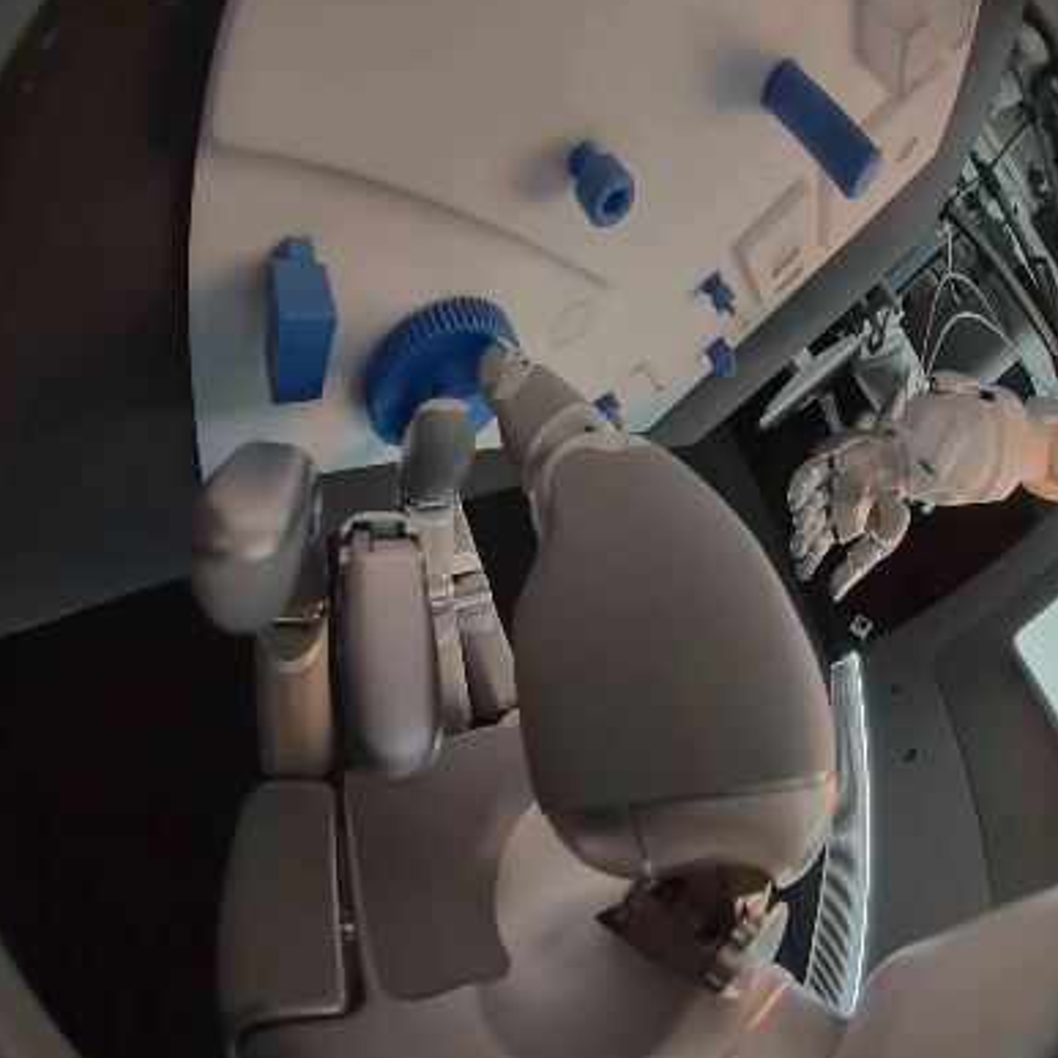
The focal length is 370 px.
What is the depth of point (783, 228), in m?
0.16
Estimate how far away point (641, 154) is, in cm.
8.5
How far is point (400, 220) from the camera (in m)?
0.08
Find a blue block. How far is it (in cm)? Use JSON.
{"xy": [299, 315], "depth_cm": 6.1}
